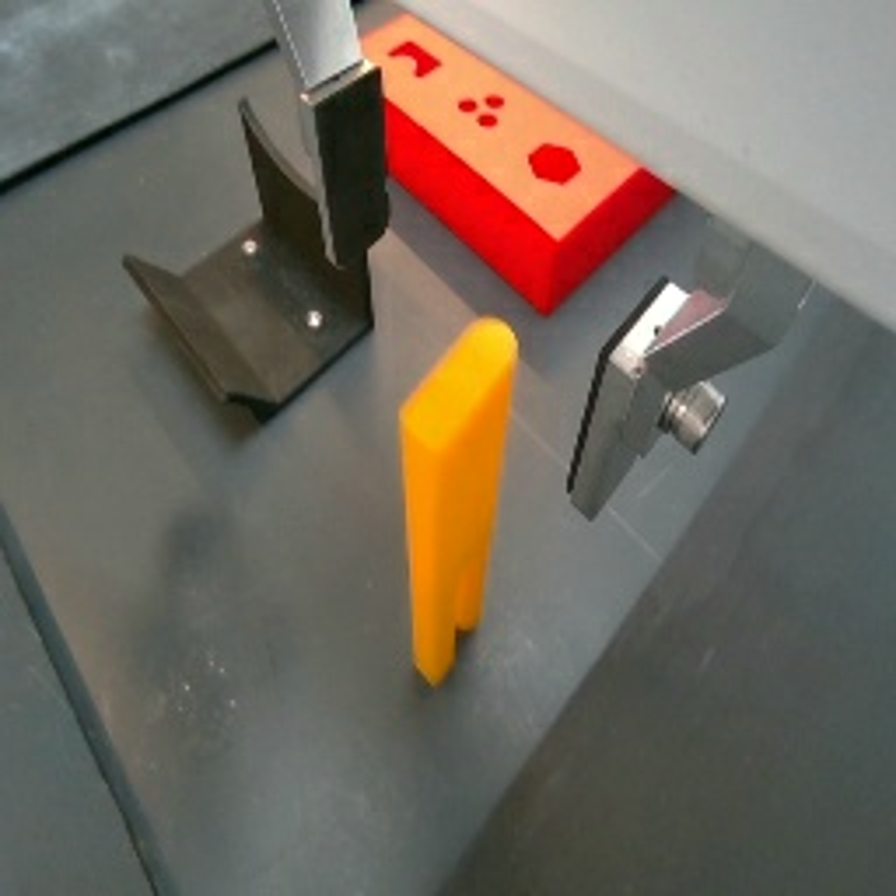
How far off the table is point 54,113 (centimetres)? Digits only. 2.1
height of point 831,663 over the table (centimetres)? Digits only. 7.9
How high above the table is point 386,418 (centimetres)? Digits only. 0.0
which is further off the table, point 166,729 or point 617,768 point 617,768
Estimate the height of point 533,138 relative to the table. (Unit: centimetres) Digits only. 5.1
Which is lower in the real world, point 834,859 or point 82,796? point 82,796
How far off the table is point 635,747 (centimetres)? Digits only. 4.1
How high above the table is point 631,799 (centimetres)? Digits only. 4.9
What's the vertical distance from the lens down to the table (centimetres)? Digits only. 26.6
